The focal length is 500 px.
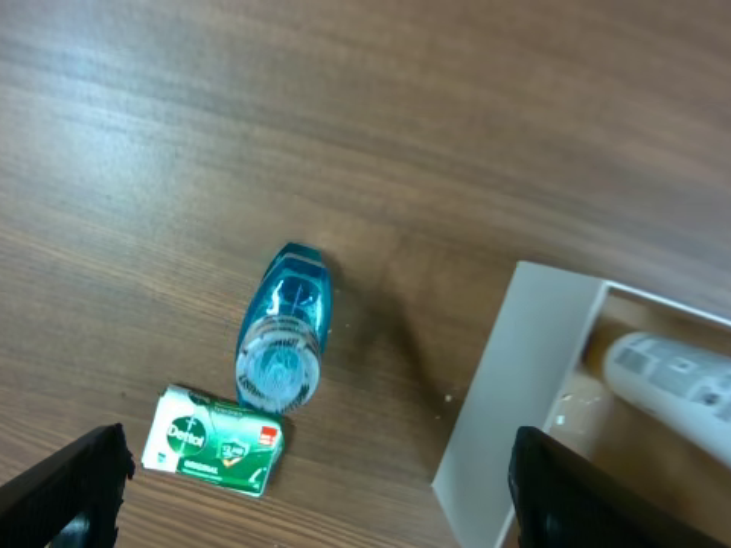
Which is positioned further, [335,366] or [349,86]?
[335,366]

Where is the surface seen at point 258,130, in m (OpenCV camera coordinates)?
(-0.074, -0.099, 0.335)

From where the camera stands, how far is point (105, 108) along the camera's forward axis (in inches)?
12.67

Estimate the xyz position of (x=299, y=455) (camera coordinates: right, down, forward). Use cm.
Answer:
(-5.0, 13.7, 36.9)

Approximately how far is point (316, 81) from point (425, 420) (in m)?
0.26

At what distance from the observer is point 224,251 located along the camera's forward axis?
343mm

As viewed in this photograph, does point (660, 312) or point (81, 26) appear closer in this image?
point (81, 26)

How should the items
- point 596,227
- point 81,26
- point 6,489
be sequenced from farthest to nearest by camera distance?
point 596,227 → point 81,26 → point 6,489

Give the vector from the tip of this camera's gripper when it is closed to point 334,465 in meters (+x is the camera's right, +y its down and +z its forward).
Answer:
(-0.015, 0.111, 0.278)

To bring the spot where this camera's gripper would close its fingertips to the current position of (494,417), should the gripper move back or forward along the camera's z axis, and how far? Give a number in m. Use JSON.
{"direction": "forward", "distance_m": 0.232}

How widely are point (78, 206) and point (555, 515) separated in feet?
1.14

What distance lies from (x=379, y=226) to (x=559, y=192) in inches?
5.13

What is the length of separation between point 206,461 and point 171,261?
0.14 metres

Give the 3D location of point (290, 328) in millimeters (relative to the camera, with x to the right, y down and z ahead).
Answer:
(-29, 21, 188)

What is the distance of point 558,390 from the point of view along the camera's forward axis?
271 millimetres

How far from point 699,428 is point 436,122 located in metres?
0.24

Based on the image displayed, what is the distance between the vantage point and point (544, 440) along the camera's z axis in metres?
0.09

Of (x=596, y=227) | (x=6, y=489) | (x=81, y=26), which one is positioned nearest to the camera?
(x=6, y=489)

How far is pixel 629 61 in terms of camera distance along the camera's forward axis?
1.173ft

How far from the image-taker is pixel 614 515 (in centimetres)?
6.6

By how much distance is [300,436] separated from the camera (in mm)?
367

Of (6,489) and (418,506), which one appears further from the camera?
(418,506)

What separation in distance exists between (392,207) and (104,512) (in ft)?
0.96

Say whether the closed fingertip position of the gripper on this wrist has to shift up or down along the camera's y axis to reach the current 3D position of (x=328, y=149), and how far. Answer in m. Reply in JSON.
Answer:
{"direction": "up", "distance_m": 0.120}

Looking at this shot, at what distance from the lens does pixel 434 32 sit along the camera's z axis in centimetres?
34.0

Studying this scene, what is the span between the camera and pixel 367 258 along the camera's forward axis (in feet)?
1.17

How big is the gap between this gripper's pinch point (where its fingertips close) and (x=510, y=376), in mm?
253
